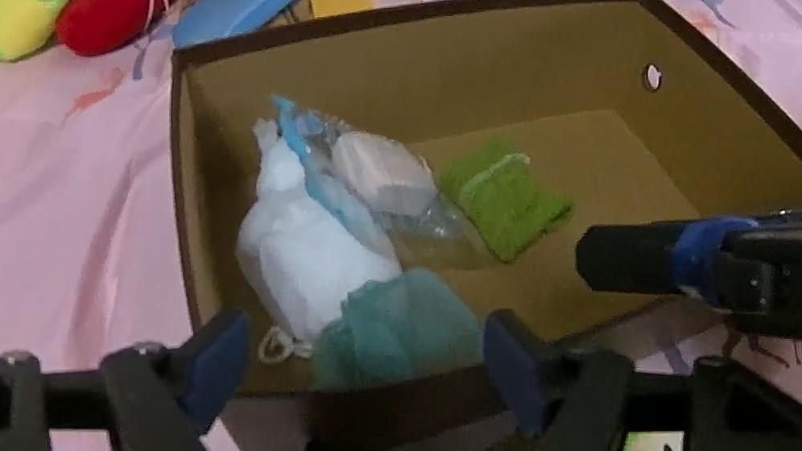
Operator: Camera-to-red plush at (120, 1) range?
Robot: approximately 51.8 centimeters
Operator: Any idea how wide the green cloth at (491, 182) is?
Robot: approximately 4.8 centimeters
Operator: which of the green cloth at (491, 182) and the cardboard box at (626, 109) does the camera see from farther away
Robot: the cardboard box
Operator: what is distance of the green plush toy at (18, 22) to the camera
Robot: approximately 48.8 centimeters
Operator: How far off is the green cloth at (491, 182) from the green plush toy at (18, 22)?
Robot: approximately 46.0 centimeters
